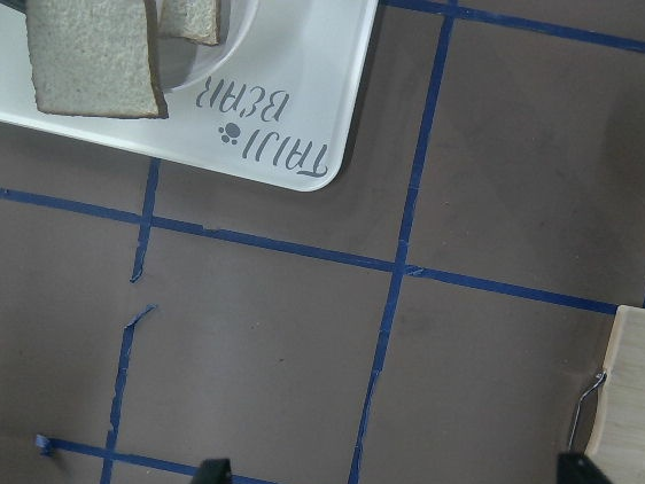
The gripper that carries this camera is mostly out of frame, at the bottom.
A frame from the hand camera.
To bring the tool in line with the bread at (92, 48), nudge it left.
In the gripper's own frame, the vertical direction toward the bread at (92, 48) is up.
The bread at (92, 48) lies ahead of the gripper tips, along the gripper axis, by 256 mm.
